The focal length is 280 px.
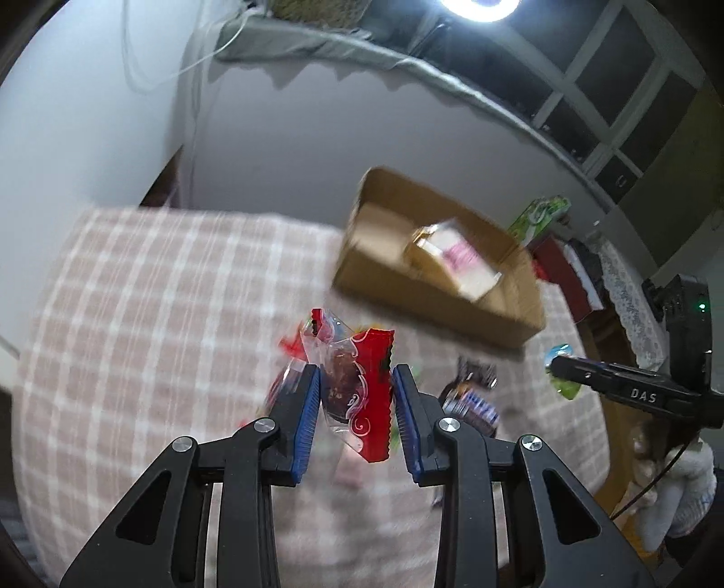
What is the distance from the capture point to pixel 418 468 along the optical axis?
2.68 inches

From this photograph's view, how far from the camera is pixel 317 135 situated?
1.941 ft

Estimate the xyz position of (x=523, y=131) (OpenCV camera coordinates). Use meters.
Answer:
(0.475, -0.480, 0.579)

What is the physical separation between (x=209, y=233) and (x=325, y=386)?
23.2 centimetres

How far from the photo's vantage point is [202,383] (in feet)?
0.618

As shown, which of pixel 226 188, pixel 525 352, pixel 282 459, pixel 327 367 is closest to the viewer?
pixel 282 459

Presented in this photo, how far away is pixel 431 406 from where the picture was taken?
0.090 meters

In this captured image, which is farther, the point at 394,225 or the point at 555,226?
the point at 555,226

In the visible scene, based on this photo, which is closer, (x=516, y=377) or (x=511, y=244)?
(x=516, y=377)

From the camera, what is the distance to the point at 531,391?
0.300 metres

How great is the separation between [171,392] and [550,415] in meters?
0.433

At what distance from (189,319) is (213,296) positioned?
0.032 metres

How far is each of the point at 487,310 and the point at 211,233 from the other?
0.973 ft

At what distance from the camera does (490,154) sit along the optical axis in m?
0.656

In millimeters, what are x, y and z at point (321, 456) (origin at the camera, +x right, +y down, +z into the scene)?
(-28, 121, 191)

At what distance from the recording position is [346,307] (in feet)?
0.900

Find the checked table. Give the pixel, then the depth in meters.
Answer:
(136, 317), 0.190 meters

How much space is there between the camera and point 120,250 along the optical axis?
21.0 centimetres
